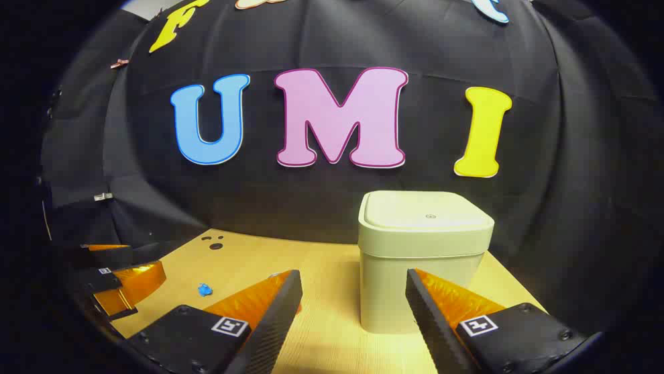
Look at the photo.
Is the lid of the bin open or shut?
Shut

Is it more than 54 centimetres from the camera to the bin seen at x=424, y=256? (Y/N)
N

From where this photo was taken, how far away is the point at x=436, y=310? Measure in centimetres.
Roughly 8.1 centimetres

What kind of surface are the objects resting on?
They are on a light wood-coloured tabletop.

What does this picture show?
A robot gripper's two fingers reach over a wooden table holding a pale green lidded bin and a small blue item, with colourful letters on a black cloth behind.

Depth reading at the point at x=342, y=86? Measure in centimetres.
Roughly 49.1 centimetres

